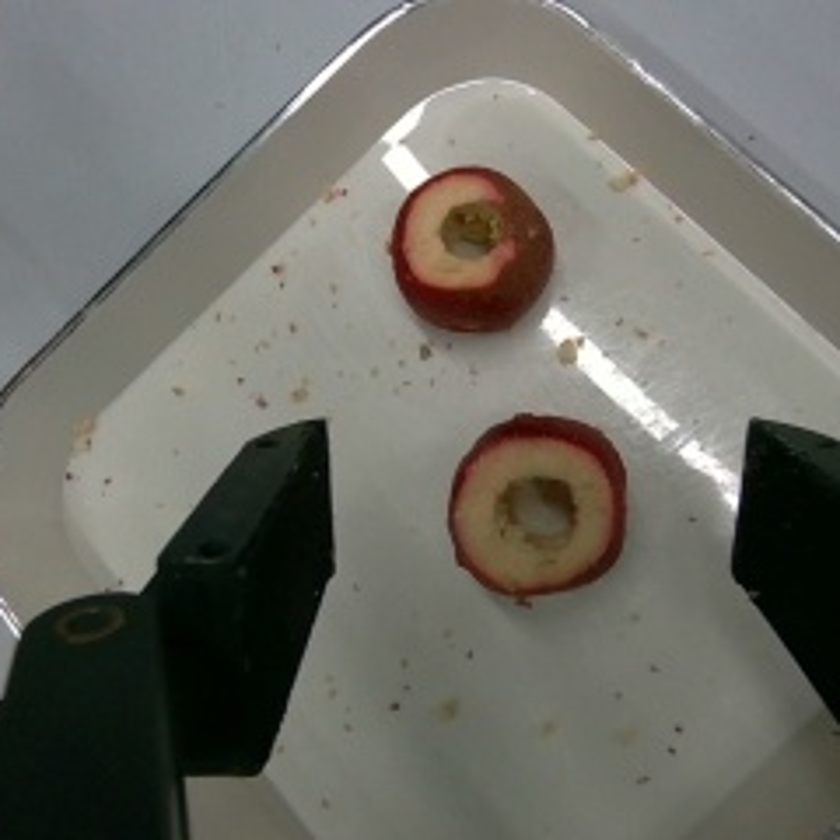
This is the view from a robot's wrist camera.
[request] If a crop mistakenly cut the part of the white tray seen at (607, 712) out of the photo, which half was removed, left or right? Answer in JSON.
[reply] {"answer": "right"}
[request] For the white tray seen at (607, 712) to come late in a sideways sweep across the picture, which side should the sweep start on, left or right? Answer in JSON.
[reply] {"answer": "left"}
